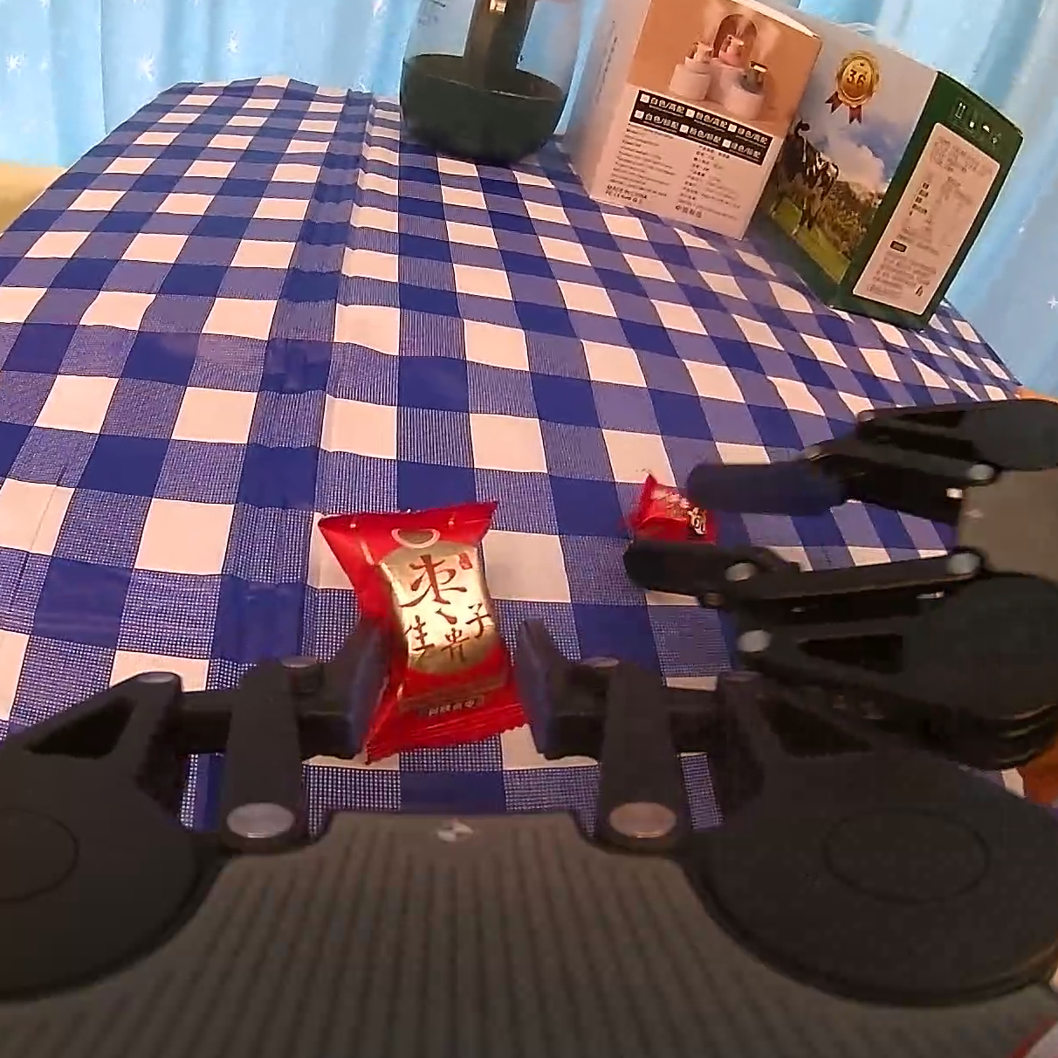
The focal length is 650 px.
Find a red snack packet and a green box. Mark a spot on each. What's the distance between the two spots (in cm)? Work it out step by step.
Red snack packet: pixel (414, 567), depth ≈ 15.6 cm
Green box: pixel (894, 165), depth ≈ 32.6 cm
Gap in the image plane ≈ 38.3 cm
Depth gap = 32.6 − 15.6 = 17.0 cm
Straight-line distance = √(gap in the image plane² + depth gap²) = √(38.3² + 17.0²) = 41.9 cm
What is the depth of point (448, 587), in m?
0.154
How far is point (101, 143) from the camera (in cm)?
36.7
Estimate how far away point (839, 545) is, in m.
0.248
